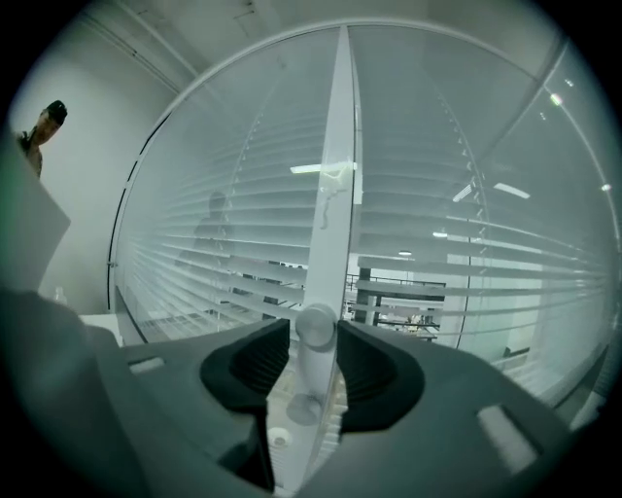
What depth does the camera see the frame post near [336, 194] at?
[1] 119 mm
[2] 438 mm
[3] 228 mm
[4] 62 mm
=> 1
Which one is closer to the lens, point [244, 345] or point [348, 117], in this image?
[1] point [348, 117]
[2] point [244, 345]
=> 2
Which one is less deep in the scene, point [245, 329] or point [237, 136]?
[1] point [245, 329]
[2] point [237, 136]
=> 1
Need depth of point [239, 337] from the camera.
[1] 65 mm
[2] 125 mm
=> 1
I'd like to know the distance between point [331, 158] and the frame post near [336, 194].
[1] 63 mm
[2] 24 mm
[3] 15 mm
[4] 39 mm
=> 4
Estimate the camera's range to point [414, 172].
[1] 359 mm
[2] 208 mm
[3] 120 mm
=> 3
